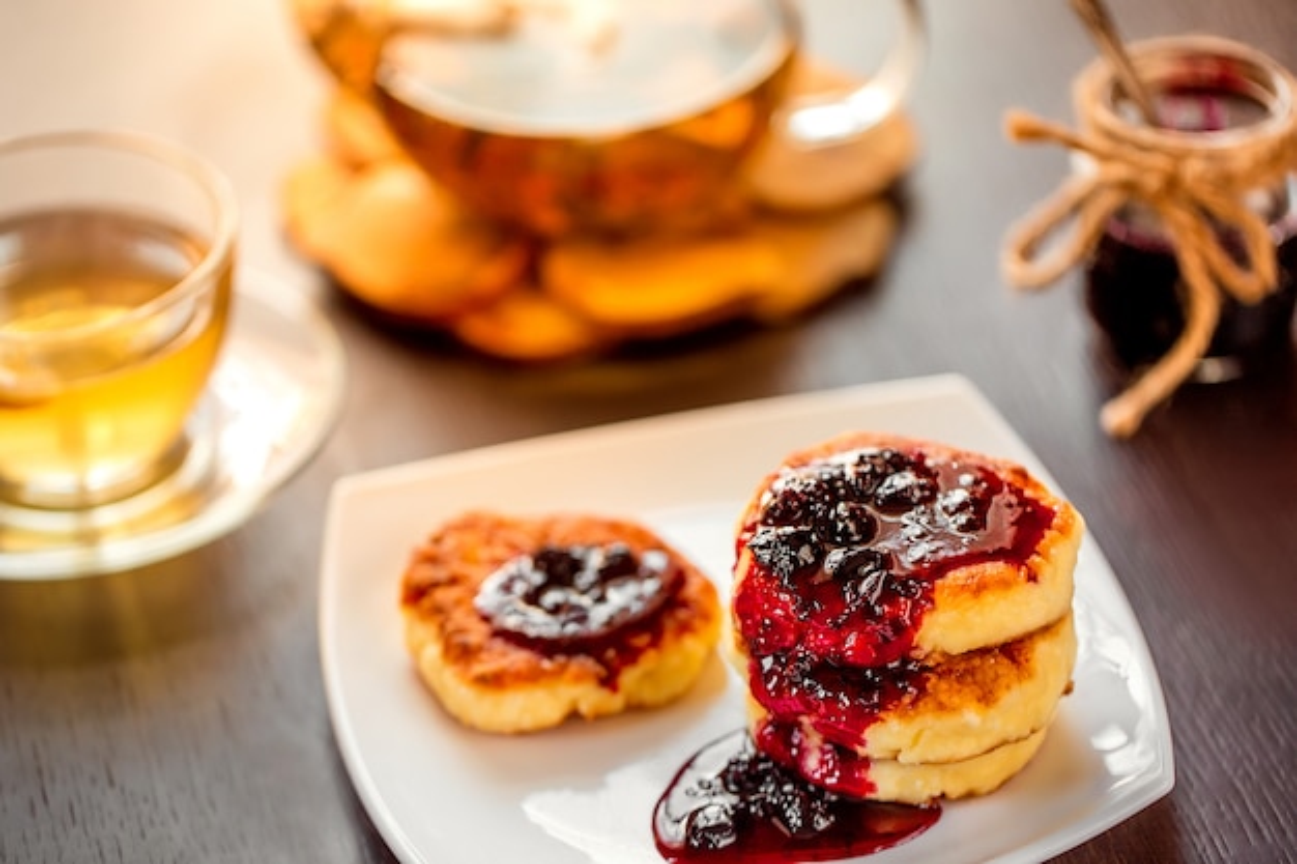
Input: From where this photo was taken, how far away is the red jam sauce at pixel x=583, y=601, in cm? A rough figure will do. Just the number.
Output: 65
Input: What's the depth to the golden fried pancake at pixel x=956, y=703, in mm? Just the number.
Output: 589
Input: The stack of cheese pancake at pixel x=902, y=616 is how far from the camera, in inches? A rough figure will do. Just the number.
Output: 23
